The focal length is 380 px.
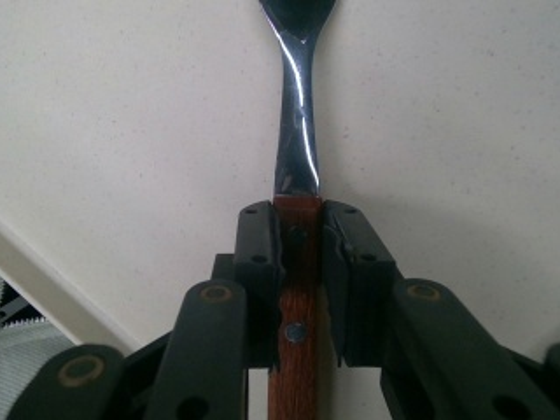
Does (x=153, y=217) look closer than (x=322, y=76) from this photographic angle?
No

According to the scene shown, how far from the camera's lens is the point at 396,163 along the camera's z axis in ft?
0.356

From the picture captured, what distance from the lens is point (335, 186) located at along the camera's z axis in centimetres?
10.2

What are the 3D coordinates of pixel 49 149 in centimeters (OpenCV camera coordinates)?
(-8.9, -2.3, 14.2)

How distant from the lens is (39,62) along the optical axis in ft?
0.446

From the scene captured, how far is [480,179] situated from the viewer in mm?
103

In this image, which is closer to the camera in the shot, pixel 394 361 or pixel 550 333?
pixel 394 361

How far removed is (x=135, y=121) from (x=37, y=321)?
0.147m

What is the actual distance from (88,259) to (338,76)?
11.6 cm

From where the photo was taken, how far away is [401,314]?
66 mm

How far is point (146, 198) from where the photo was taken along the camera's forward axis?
0.135 metres

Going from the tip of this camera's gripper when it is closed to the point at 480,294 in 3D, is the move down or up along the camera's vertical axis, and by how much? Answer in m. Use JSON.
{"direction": "down", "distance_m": 0.017}

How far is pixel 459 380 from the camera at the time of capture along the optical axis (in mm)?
50

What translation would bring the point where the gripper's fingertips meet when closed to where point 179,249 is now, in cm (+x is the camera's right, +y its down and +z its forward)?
(-4.0, 0.8, 2.2)

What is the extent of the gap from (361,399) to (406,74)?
0.335 ft

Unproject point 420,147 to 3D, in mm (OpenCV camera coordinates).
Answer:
(39, -17, 106)

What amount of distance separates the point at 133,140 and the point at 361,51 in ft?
0.264

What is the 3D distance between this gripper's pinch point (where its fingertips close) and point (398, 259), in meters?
0.031

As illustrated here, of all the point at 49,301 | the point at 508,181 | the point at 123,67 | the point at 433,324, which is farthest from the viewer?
the point at 49,301

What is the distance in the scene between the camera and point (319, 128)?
10.6 cm

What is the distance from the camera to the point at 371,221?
0.113 metres

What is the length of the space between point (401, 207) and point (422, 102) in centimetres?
2.9

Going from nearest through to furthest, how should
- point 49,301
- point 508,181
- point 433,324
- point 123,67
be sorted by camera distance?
point 433,324
point 508,181
point 123,67
point 49,301

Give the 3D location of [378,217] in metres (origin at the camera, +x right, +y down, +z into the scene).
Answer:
(0.029, 0.002, 0.113)

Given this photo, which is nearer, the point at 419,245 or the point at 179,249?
the point at 419,245

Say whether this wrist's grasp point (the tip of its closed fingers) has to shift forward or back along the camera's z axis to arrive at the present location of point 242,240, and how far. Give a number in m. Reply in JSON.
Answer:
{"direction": "back", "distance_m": 0.031}
